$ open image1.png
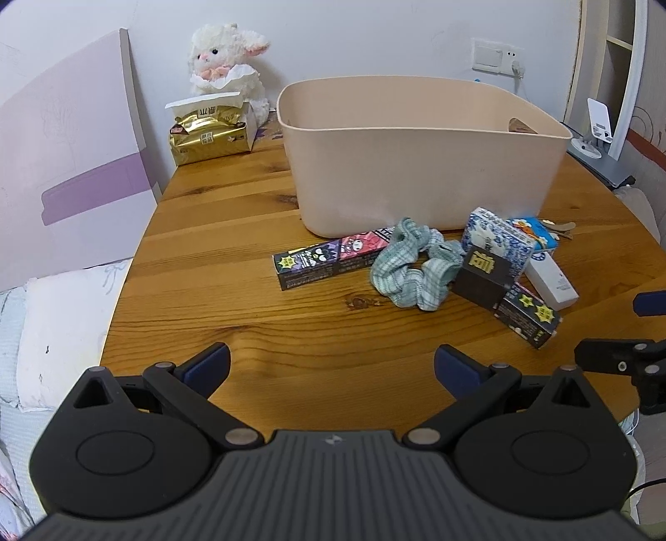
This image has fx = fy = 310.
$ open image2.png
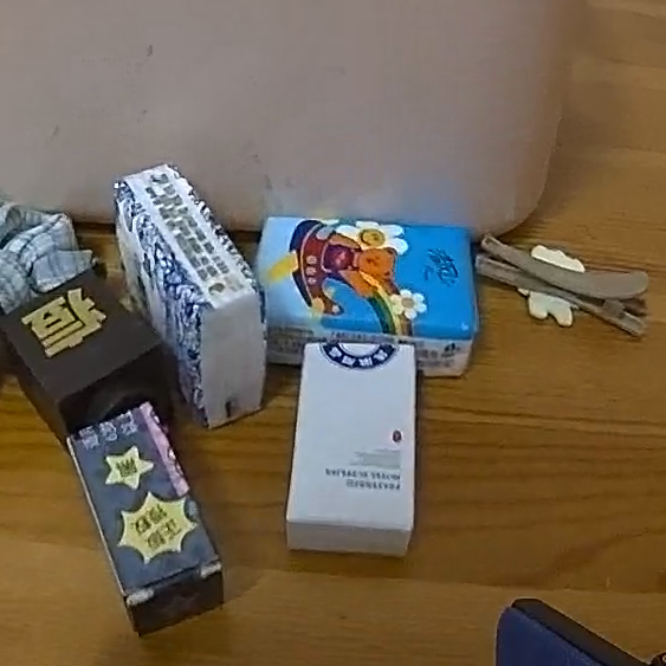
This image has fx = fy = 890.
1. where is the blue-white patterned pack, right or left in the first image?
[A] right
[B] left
[A]
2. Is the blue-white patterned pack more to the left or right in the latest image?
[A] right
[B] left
[B]
